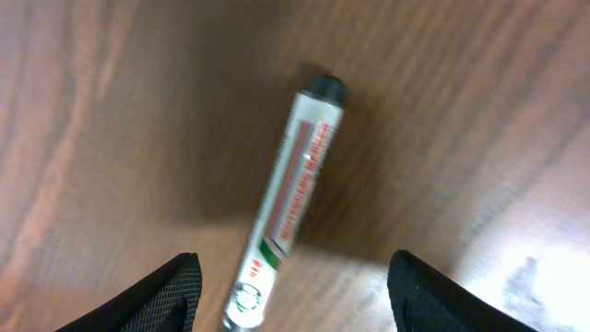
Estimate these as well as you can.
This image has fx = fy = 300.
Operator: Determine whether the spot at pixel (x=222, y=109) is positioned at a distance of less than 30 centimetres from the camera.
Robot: Yes
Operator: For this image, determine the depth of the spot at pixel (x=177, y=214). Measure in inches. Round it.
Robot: 5 inches
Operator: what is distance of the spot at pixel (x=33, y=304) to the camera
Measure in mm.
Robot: 177 millimetres
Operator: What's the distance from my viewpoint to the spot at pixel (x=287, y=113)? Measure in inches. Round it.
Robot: 5 inches
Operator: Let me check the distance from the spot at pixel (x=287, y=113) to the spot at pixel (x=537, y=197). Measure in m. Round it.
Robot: 0.09 metres
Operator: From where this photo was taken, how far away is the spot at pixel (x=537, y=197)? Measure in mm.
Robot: 95 millimetres
